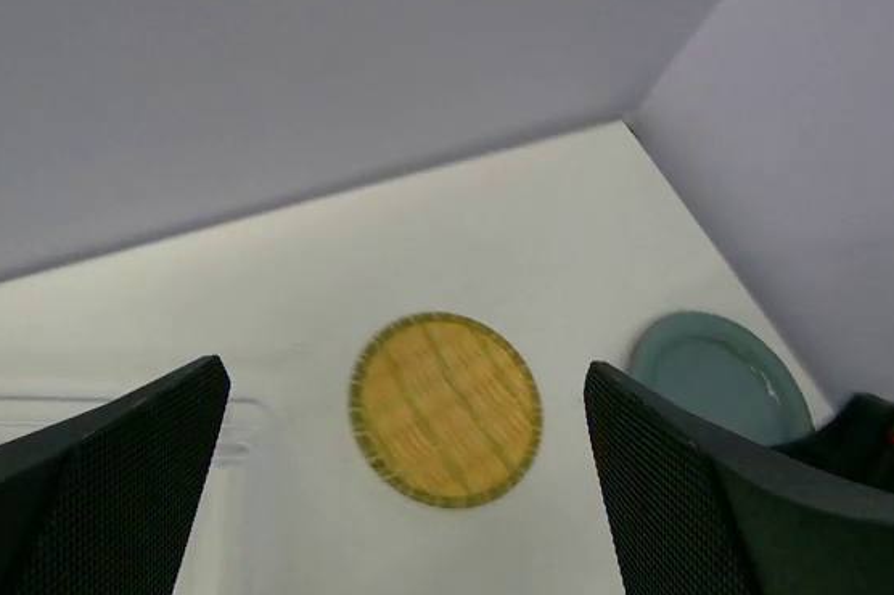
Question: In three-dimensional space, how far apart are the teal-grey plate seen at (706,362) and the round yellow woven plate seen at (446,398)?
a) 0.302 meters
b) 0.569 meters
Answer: a)

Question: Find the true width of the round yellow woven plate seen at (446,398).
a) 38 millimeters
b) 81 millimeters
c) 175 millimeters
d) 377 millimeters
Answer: c)

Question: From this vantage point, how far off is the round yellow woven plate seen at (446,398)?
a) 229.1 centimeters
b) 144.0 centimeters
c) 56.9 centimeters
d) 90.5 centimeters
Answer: c)

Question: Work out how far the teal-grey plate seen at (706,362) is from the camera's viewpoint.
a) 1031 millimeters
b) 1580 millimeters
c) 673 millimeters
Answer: c)

